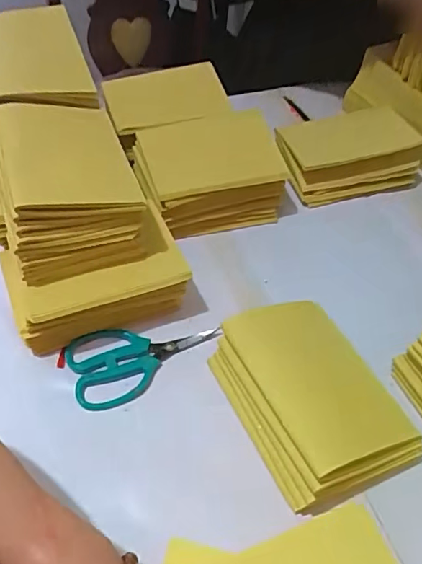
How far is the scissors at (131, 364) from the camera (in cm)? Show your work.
Edges: (75, 384), (221, 333)
Physical size parallel to the image plane: about 15.4 cm
Size in pixels = sqrt((221 - 75)^2 + (384 - 333)^2) = 155 px
Focal length: about 510 px
Depth = focal length * physical size / size in pixels = 510 * 15.4 / 155 = 50.7 cm
